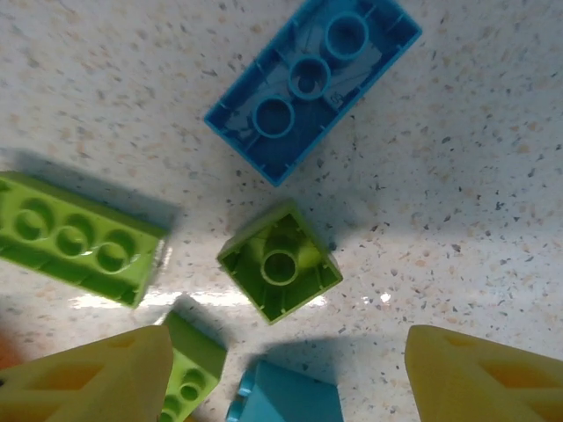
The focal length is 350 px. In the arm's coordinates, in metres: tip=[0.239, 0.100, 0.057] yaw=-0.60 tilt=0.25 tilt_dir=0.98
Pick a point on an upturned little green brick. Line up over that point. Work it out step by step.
Upturned little green brick: at (279, 261)
Where the gripper would land: (287, 293)
Gap right in the image: about -0.003 m
Gap up in the image: about 0.010 m
Image right, in the arm's axes = (cos(yaw), sin(yaw)) = (cos(-0.60), sin(-0.60)) = (0.825, -0.565)
Image up, in the arm's axes = (-sin(yaw), cos(yaw)) = (0.565, 0.825)
Move = gap right * image right + gap up * image up = -0.003 * (0.825, -0.565) + 0.010 * (0.565, 0.825) = (0.003, 0.010) m
Target = tip + move = (0.239, 0.100) + (0.003, 0.010) = (0.242, 0.110) m
Distance to move = sqrt(0.003^2 + 0.010^2) = 0.010 m
Already lined up (within 0.02 m)? 0.010 < 0.02, so yes
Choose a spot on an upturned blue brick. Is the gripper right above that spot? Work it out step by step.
Upturned blue brick: at (311, 83)
Where the gripper would land: (287, 293)
Gap right in the image: about 0.009 m
Gap up in the image: about 0.072 m
Image right, in the arm's axes = (cos(yaw), sin(yaw)) = (cos(-0.60), sin(-0.60)) = (0.825, -0.565)
Image up, in the arm's axes = (-sin(yaw), cos(yaw)) = (0.565, 0.825)
Move = gap right * image right + gap up * image up = 0.009 * (0.825, -0.565) + 0.072 * (0.565, 0.825) = (0.048, 0.054) m
Target = tip + move = (0.239, 0.100) + (0.048, 0.054) = (0.287, 0.154) m
Distance to move = sqrt(0.048^2 + 0.054^2) = 0.072 m
Lined up (within 0.02 m)? 0.072 >= 0.02, so no
